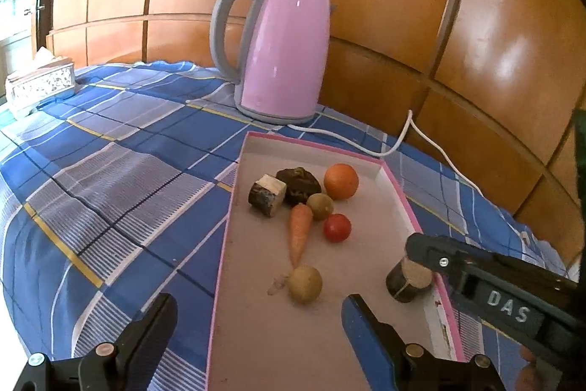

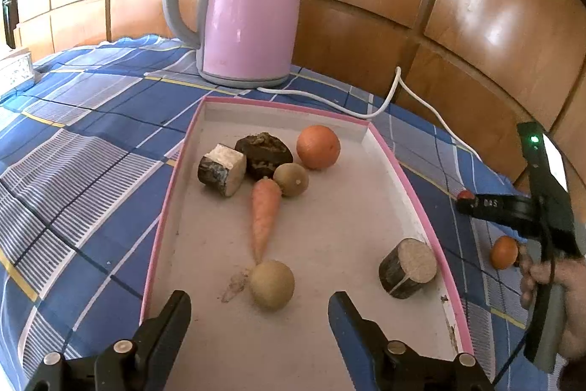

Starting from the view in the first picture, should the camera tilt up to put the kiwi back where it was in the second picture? no
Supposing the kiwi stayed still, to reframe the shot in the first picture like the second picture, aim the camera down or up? down
